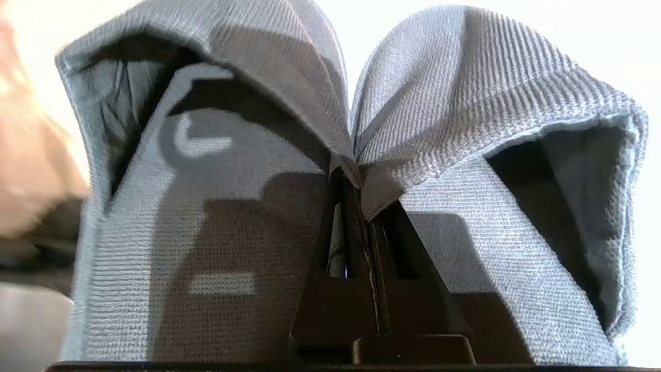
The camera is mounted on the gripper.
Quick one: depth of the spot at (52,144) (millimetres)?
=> 477 millimetres
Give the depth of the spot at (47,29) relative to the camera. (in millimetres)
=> 442 millimetres
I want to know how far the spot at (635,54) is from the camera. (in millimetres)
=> 449 millimetres
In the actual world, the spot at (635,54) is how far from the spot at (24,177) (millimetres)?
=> 879 millimetres
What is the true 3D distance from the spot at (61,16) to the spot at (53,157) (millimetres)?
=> 193 millimetres
